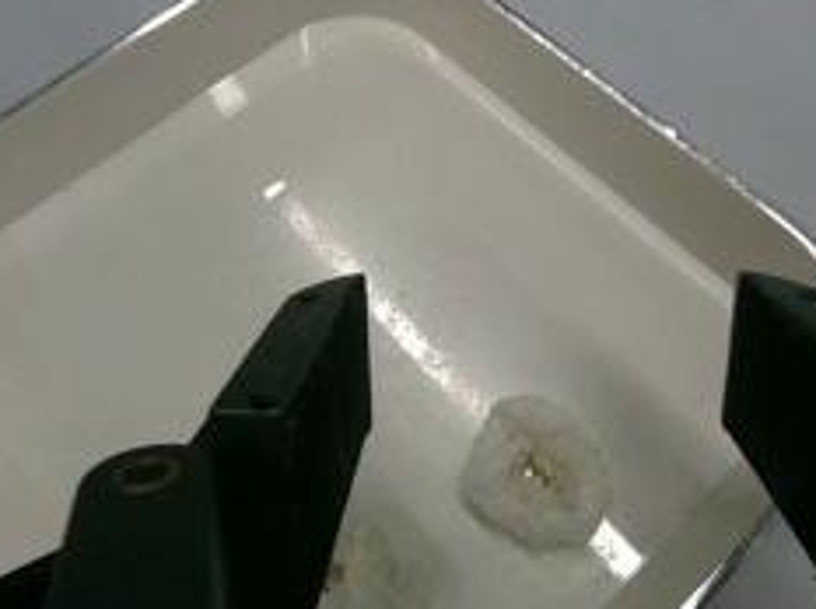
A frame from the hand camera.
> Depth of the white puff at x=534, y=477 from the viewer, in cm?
12.3 centimeters.
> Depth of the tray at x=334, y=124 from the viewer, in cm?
16.7 centimeters.
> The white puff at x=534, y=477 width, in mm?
24 millimeters.
